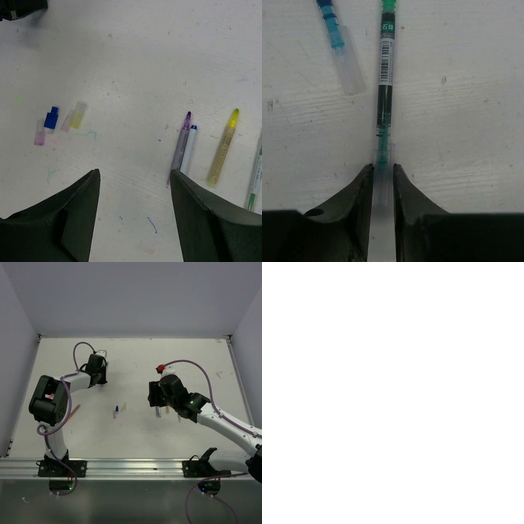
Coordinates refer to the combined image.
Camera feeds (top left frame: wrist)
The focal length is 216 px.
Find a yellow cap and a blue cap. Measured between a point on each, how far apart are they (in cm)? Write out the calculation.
Yellow cap: pixel (75, 116), depth: about 31.7 cm
Blue cap: pixel (51, 118), depth: about 31.4 cm
Offset across the image: about 3.4 cm
Depth offset = 31.7 - 31.4 = 0.3 cm
Straight-line distance = sqrt(offset across the image^2 + depth offset^2) = sqrt(3.4^2 + 0.3^2) = 3.4 cm
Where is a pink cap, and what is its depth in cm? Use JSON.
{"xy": [38, 135], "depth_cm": 32.9}
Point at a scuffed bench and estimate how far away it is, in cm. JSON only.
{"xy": [137, 65], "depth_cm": 30.5}
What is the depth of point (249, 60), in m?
0.278
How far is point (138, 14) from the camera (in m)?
0.309
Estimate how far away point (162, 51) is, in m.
0.300
